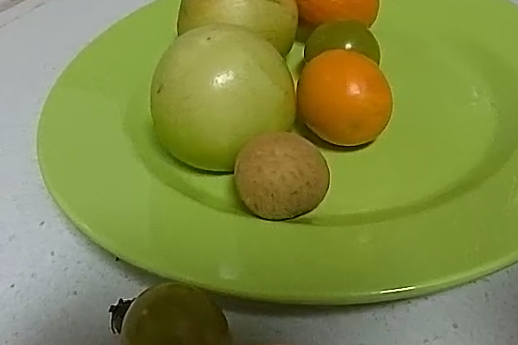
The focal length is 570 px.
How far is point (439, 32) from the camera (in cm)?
23.9
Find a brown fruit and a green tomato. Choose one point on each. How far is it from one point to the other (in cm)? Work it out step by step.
Brown fruit: at (280, 170), depth ≈ 16.0 cm
Green tomato: at (342, 35), depth ≈ 20.6 cm
Difference across the image ≈ 6.5 cm
Depth difference = 20.6 - 16.0 = 4.6 cm
Straight-line distance = √(difference across the image² + depth difference²) = √(6.5² + 4.6²) = 8.0 cm
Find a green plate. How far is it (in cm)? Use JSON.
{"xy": [493, 153], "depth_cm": 18.5}
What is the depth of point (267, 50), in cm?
17.9
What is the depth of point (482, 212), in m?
0.159
